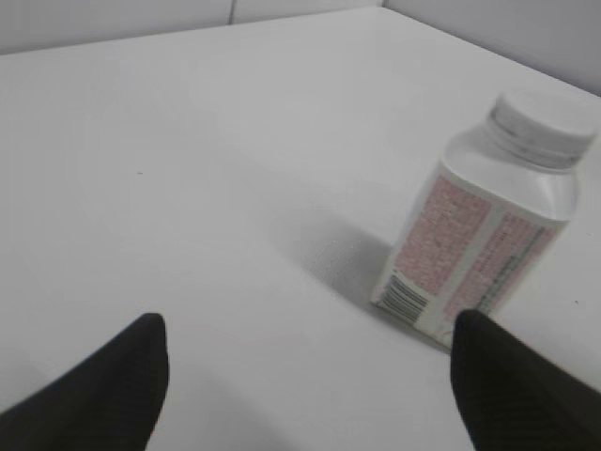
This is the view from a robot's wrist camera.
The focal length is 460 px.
the camera and pixel (67,408) less than 13 centimeters apart? Answer yes or no.
Answer: Yes
What is the true 3D distance from pixel (104,425) to pixel (518,400)?
Answer: 7.7 centimeters
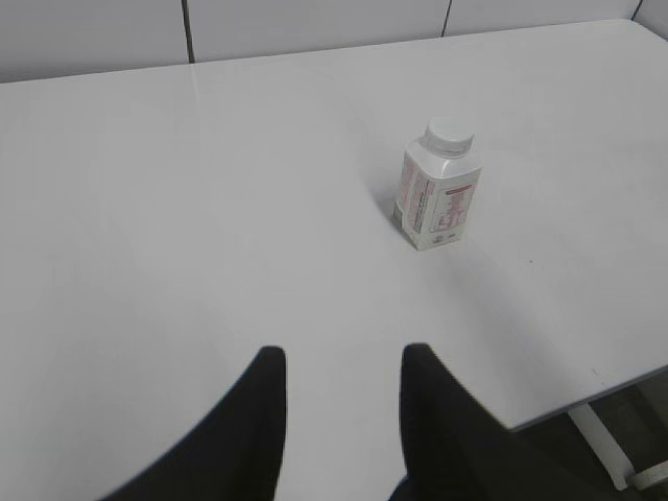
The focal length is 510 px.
the camera and pixel (529,153) less than 39 centimeters apart? Answer yes or no.
Answer: No
What is the true 3D distance from pixel (423,71) to pixel (439,457)?
Answer: 64.6 centimeters
